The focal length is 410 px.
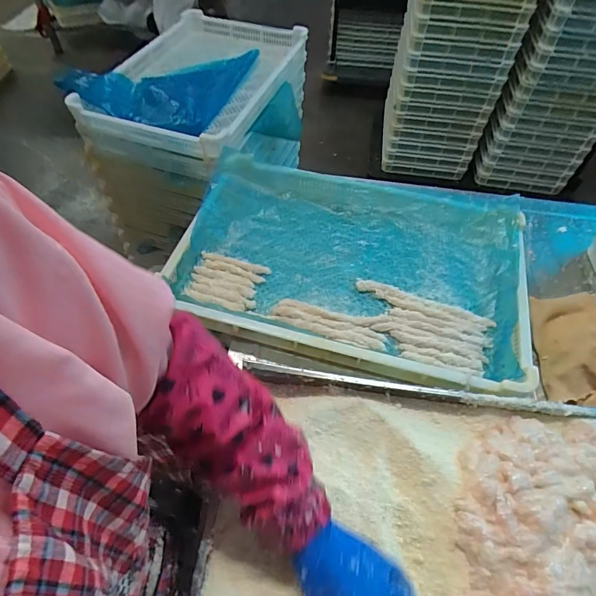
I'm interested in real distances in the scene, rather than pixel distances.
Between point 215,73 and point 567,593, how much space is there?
1.30 m

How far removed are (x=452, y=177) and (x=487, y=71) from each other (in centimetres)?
57.0

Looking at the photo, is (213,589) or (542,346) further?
(542,346)

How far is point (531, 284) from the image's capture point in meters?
0.77

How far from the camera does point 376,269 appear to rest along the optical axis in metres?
0.75

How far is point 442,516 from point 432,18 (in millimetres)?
1644

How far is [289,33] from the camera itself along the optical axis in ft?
4.05

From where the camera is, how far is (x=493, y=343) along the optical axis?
2.165ft

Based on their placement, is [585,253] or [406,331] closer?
[406,331]

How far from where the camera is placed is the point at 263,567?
42.7cm

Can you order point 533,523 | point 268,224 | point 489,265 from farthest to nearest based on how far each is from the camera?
point 268,224 → point 489,265 → point 533,523

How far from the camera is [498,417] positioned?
1.753 feet

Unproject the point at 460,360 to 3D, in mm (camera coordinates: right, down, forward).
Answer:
(250, 95, 628)

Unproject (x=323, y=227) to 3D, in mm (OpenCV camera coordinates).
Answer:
(51, -139, 808)

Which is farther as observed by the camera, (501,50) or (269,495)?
(501,50)

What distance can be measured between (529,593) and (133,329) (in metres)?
0.44

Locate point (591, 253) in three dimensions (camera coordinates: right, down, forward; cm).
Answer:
(56.0, -8.5, 77.9)

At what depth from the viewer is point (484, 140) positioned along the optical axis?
6.026 feet

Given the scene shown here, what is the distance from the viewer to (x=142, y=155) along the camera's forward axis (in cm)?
98.1

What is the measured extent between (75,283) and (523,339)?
23.36 inches

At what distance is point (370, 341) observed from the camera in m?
0.65

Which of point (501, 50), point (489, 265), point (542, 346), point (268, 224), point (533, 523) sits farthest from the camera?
point (501, 50)

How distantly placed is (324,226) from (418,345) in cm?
30.7
